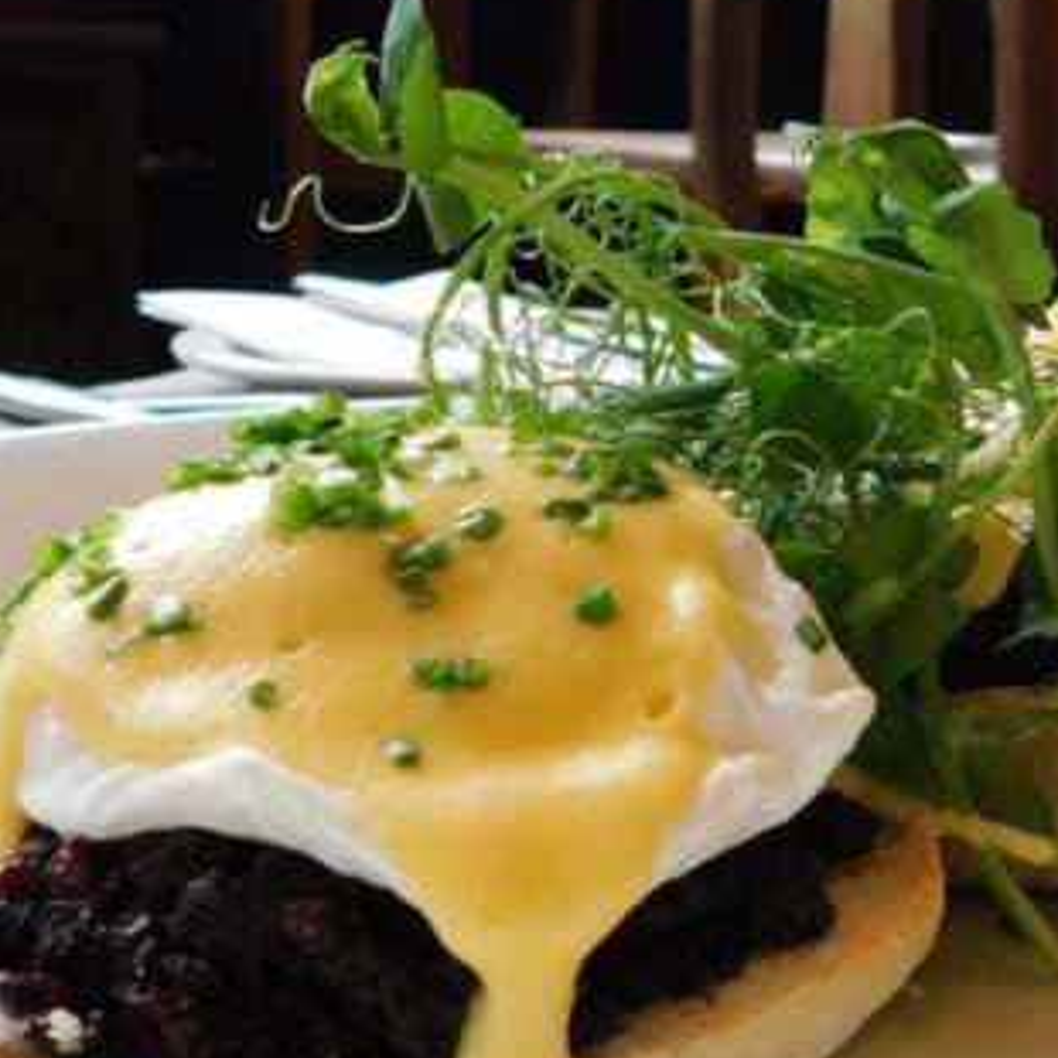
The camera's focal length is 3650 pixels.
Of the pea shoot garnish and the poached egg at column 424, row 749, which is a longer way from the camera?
the pea shoot garnish
